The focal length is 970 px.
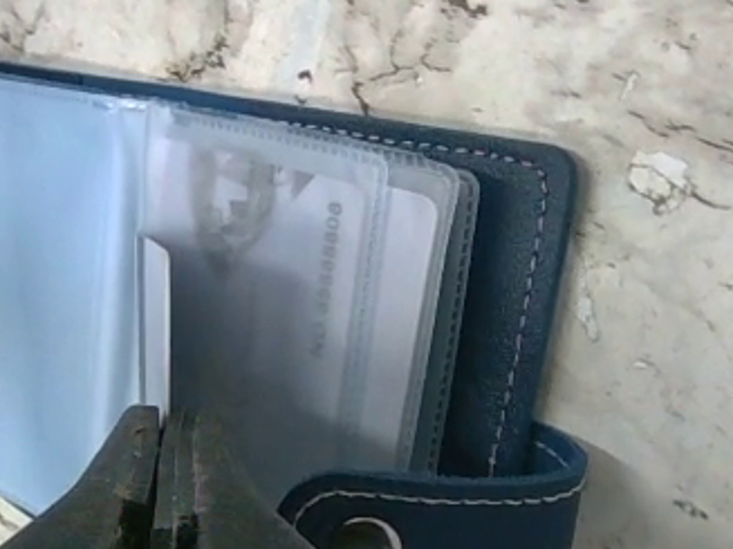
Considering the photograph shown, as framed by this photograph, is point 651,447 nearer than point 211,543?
No

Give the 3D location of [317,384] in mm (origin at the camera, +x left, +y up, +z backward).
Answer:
(9, -18, -164)

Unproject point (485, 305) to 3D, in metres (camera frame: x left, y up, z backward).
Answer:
(-0.017, -0.005, -0.152)

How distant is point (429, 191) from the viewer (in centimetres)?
15.0

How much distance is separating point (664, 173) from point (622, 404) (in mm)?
33

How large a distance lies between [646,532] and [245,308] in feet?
0.240

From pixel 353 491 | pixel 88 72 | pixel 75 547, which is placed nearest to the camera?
pixel 75 547

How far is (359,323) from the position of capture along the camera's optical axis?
6.22 inches

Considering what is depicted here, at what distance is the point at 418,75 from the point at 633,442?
6.4 cm

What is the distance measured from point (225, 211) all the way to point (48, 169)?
0.158 feet

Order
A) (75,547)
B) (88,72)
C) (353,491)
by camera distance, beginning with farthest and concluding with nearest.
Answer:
(88,72) → (353,491) → (75,547)

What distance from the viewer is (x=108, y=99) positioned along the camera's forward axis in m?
0.184

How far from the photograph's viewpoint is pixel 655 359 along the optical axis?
143mm

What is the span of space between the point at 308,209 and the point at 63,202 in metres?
0.061

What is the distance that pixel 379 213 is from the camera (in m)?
0.155

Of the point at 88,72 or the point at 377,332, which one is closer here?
the point at 377,332

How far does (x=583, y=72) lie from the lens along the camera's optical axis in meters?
0.144

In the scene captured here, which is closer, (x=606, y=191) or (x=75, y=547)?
(x=75, y=547)

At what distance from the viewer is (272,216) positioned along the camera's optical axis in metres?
0.166

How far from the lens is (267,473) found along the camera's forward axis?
171 millimetres

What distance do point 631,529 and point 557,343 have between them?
29mm

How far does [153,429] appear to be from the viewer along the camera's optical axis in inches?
5.05

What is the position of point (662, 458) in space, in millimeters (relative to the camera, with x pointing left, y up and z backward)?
(-41, -26, -144)
